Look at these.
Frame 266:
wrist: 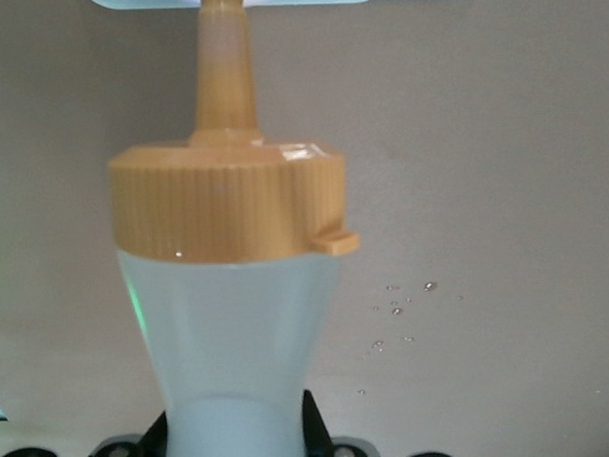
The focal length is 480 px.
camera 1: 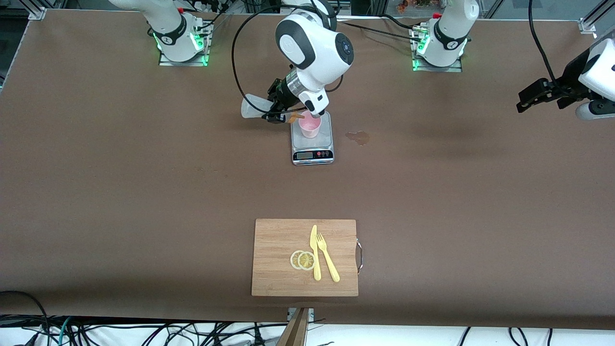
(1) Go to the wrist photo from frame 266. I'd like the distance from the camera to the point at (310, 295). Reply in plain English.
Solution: Roughly 28.4cm.
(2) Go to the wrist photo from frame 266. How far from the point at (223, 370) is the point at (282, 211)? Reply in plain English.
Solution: That's roughly 3.3cm.
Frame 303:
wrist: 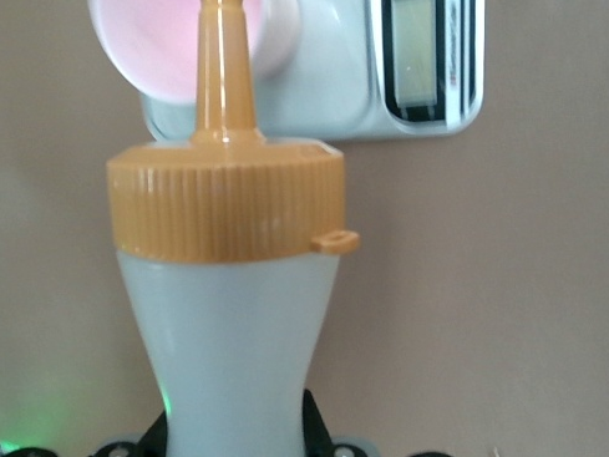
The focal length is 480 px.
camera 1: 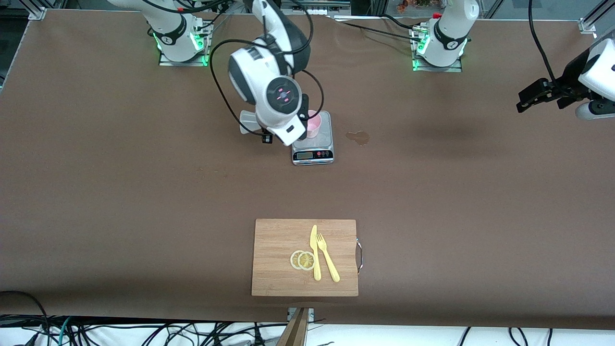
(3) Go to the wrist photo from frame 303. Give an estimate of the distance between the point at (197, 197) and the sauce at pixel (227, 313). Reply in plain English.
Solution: About 2.2cm apart.
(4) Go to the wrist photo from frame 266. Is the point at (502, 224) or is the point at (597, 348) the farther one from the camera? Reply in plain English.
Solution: My answer is the point at (597, 348).
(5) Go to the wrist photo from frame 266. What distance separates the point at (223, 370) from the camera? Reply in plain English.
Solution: Roughly 9.3cm from the viewpoint.
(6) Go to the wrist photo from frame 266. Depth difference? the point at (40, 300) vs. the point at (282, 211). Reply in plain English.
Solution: Depth difference is 33.8cm.
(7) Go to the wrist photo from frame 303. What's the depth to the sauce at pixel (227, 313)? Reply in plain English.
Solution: Approximately 8.8cm.
